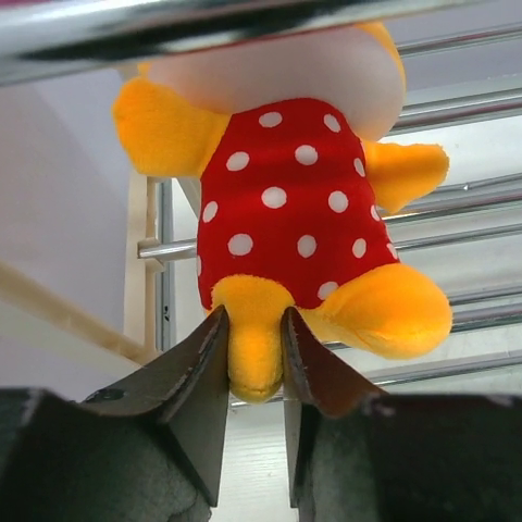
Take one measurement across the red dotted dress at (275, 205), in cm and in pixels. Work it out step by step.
Real span: about 7.6 cm
Edges: (245, 112), (309, 308)
Span in the image = sqrt((309 - 245)^2 + (308 - 112)^2) = 206 px
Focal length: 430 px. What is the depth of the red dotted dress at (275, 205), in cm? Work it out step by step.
Depth = focal length * real span / span in the image = 430 * 7.6 / 206 = 15.9 cm
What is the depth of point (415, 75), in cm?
46.5
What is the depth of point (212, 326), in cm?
12.0
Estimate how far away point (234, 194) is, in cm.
15.2
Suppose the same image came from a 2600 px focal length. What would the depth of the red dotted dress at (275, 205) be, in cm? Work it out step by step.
Depth = focal length * real span / span in the image = 2600 * 7.6 / 206 = 95.9 cm
